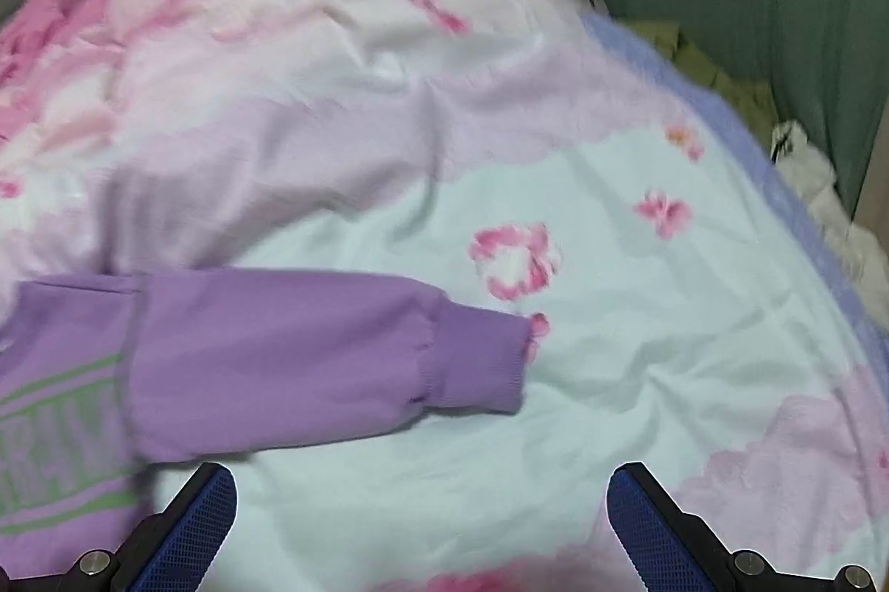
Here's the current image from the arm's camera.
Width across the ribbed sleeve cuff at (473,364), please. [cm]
5.6 cm
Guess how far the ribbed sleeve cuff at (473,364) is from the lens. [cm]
25.5 cm
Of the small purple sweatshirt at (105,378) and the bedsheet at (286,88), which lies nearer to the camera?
The small purple sweatshirt
